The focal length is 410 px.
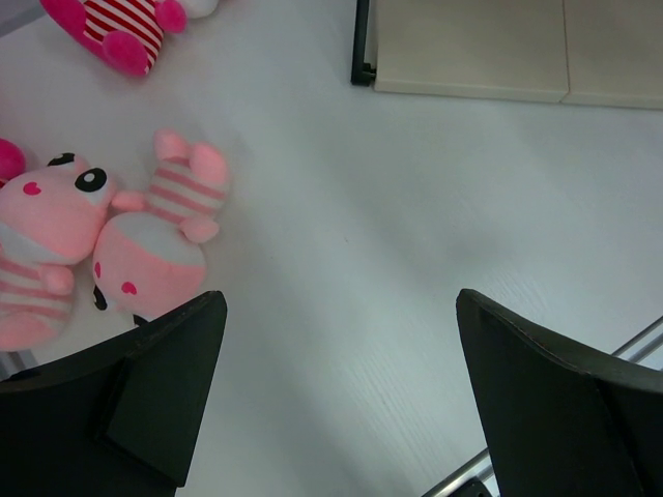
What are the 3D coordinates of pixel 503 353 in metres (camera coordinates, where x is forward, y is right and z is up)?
(0.105, 0.044, -0.027)

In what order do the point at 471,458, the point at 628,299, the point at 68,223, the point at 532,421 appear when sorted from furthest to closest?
the point at 628,299
the point at 471,458
the point at 68,223
the point at 532,421

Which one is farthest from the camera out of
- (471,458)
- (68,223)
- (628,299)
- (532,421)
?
(628,299)

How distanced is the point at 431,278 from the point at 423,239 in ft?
0.15

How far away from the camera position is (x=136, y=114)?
467mm

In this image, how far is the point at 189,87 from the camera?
47.5 cm

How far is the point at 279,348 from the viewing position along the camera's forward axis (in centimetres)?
43.7

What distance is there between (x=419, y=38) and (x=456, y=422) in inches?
17.20

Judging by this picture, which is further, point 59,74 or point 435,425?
point 59,74

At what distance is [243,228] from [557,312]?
36.8 cm

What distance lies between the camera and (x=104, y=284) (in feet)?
1.24

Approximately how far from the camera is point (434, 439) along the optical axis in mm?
431

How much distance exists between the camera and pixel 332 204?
46.2 cm

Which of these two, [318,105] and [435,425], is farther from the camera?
[318,105]

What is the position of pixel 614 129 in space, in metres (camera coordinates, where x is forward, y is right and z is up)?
(0.491, 0.341, 0.146)

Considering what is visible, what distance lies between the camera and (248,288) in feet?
1.46

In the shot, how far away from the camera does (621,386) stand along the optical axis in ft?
0.20

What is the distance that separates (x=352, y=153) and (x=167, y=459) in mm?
410

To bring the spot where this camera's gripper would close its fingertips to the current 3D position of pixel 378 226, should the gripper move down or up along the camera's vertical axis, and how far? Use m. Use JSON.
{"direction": "up", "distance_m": 0.045}

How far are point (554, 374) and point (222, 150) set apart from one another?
1.462ft

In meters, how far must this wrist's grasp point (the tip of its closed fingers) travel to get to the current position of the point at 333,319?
0.30

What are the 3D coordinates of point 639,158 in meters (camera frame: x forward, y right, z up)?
(0.487, 0.369, 0.110)

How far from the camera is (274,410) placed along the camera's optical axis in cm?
42.8

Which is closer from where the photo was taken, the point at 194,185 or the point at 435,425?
the point at 194,185

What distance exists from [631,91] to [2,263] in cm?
70.2

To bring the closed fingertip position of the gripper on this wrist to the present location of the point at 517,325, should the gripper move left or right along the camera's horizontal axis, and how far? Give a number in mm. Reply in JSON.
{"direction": "right", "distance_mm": 46}

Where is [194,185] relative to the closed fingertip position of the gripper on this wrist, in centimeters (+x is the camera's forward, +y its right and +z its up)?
(23.8, -13.8, 8.0)
